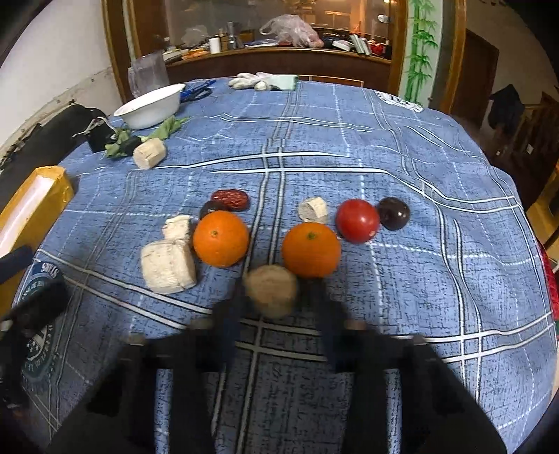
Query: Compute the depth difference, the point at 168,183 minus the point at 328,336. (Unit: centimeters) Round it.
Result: 12
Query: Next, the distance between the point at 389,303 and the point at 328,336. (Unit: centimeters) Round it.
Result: 7
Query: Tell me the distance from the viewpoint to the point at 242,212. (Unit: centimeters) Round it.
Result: 17
